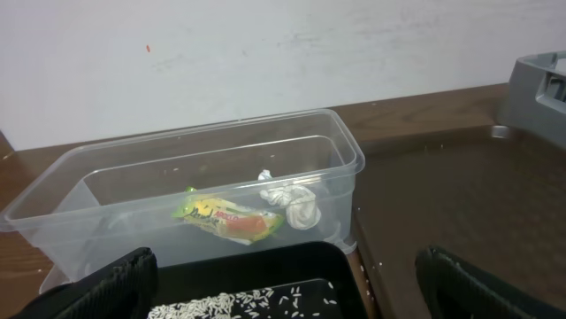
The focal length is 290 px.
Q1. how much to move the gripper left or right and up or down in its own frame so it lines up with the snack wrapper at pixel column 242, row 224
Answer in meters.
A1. Left: 0.038 meters, down: 0.096 meters

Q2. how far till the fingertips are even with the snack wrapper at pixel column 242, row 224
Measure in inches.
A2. Approximately 5.5 inches

